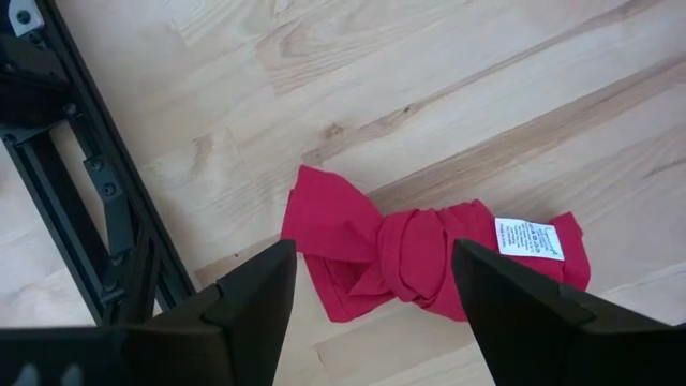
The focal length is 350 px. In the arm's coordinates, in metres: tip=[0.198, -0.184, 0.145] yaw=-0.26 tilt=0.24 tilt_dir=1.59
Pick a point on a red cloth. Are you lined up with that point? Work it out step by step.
Red cloth: pixel (430, 257)
Going straight down, the gripper lands at: (374, 202)
Error right in the picture ≈ 0.034 m
Error up in the picture ≈ -0.032 m
Picture right, in the arm's axes = (cos(yaw), sin(yaw)) = (cos(-0.26), sin(-0.26)) = (0.966, -0.257)
Picture up, in the arm's axes = (-sin(yaw), cos(yaw)) = (0.257, 0.966)
Move = error right × picture right + error up × picture up = 0.034 × (0.966, -0.257) + (-0.032) × (0.257, 0.966) = (0.025, -0.040) m
Target = tip + move = (0.198, -0.184) + (0.025, -0.040) = (0.223, -0.224) m
Distance to move = √(0.025² + (-0.040)²) = 0.047 m
Lined up (within 0.02 m)? 0.047 ≥ 0.02, so no
